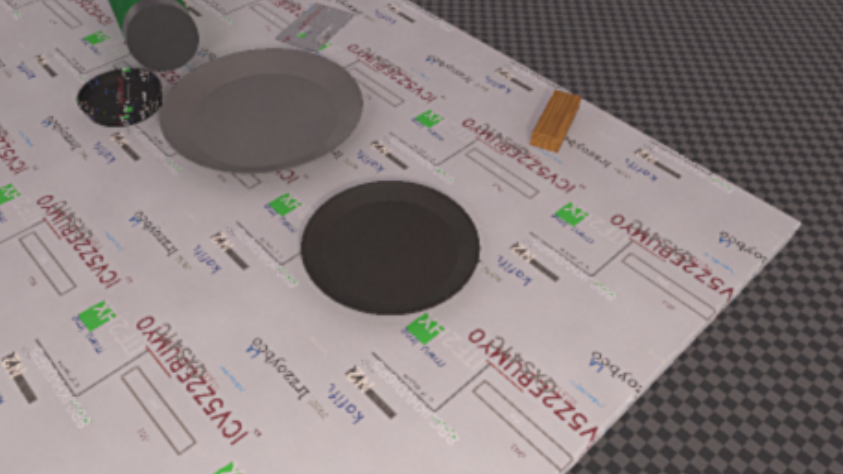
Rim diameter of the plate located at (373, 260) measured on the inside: 13.7 cm
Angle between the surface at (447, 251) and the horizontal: 0 deg
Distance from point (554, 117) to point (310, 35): 28.9 cm
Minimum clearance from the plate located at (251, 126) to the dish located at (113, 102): 1.0 cm
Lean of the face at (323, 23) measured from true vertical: 90 deg
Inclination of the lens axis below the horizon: 48 deg
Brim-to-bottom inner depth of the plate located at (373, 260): 0.8 cm
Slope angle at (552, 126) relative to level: 1 deg
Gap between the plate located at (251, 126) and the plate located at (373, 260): 4.0 cm
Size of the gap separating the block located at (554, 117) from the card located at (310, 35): 25.2 cm
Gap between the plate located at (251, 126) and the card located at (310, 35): 3.2 cm
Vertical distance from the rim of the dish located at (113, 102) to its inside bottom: 1.0 cm
